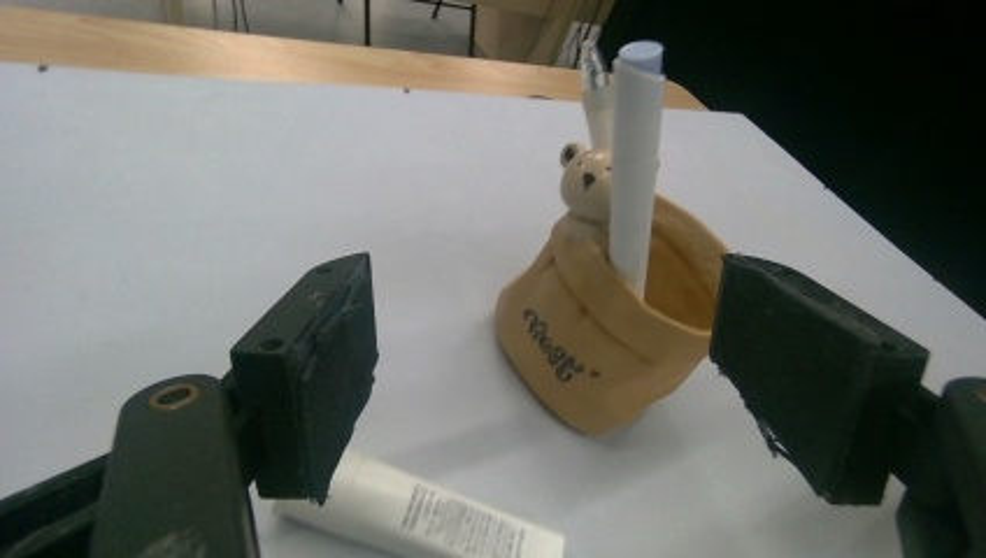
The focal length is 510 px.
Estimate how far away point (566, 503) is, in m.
0.192
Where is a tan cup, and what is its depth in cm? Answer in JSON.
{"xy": [603, 349], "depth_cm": 18.0}
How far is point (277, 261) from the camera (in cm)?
22.5
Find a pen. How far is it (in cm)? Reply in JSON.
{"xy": [638, 77], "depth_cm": 12.2}
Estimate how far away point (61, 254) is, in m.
0.194
